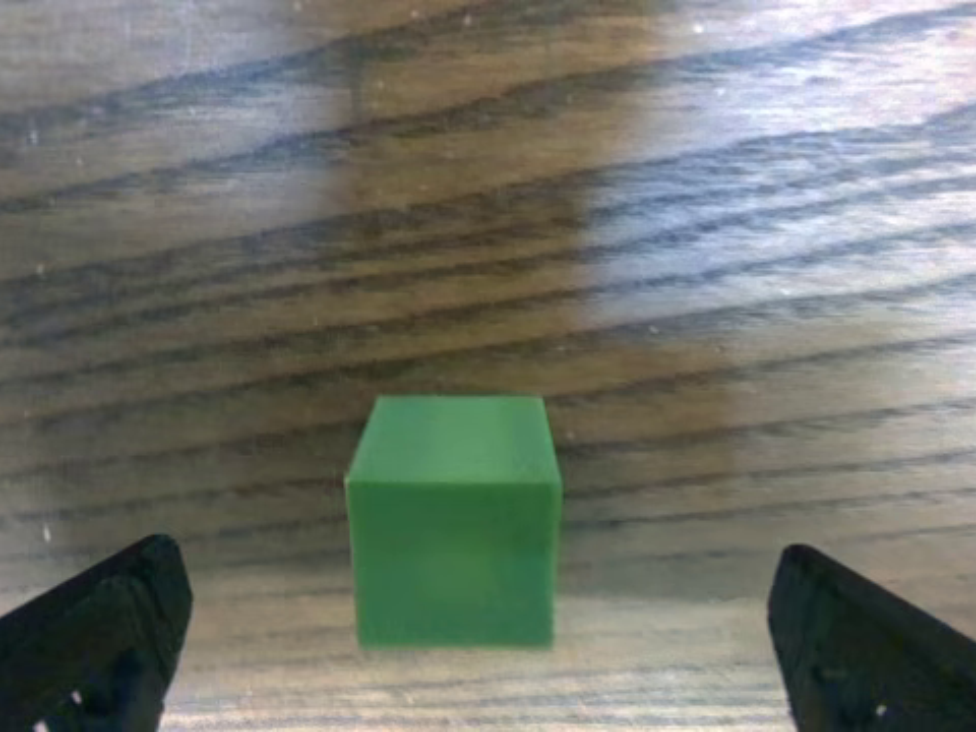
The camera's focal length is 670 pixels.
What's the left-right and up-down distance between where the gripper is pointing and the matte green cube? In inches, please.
left 0.1 inches, up 1.0 inches
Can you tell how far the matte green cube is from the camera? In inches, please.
around 3.1 inches
